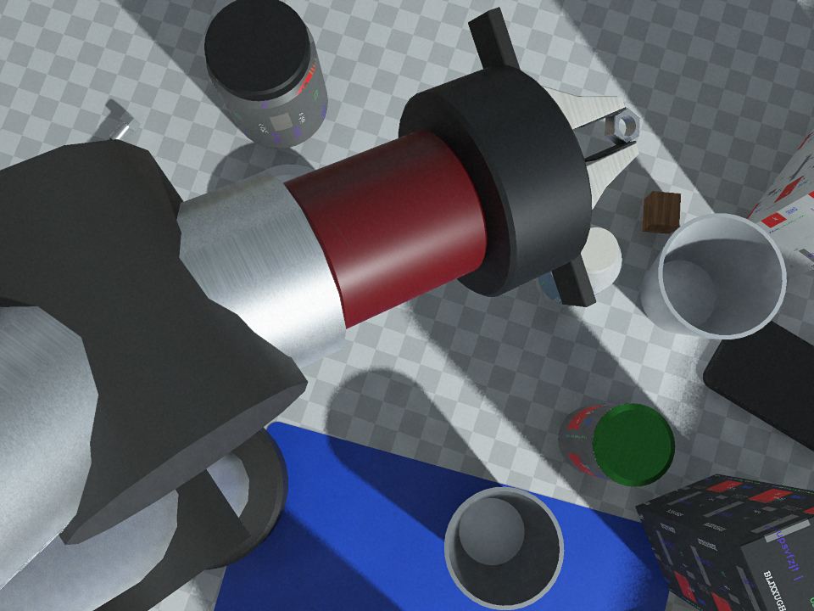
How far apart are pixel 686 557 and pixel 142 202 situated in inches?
17.90

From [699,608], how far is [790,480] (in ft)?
0.483

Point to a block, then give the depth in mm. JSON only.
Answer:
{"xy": [661, 212], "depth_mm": 663}

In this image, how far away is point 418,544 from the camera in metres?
0.654

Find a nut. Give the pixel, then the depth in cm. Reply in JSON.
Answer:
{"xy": [630, 127], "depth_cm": 35.4}

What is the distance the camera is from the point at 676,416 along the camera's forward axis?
26.28 inches

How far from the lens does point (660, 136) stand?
27.53 inches

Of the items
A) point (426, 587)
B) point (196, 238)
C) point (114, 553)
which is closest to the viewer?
point (196, 238)

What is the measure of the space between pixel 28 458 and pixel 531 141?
18.7 centimetres

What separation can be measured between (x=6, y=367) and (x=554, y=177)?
185 mm

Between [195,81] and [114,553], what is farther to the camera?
[195,81]

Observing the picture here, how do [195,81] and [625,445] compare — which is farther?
[195,81]

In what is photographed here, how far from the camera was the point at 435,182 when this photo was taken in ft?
0.961

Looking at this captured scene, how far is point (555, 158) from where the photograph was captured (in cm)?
29.3

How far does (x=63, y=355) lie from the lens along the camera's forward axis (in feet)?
0.761

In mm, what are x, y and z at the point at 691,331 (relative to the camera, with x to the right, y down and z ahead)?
(201, 18, 589)

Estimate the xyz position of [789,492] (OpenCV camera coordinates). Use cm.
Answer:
(23.9, 11.7, 51.9)

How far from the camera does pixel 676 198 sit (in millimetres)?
664

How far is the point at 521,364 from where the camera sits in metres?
0.673
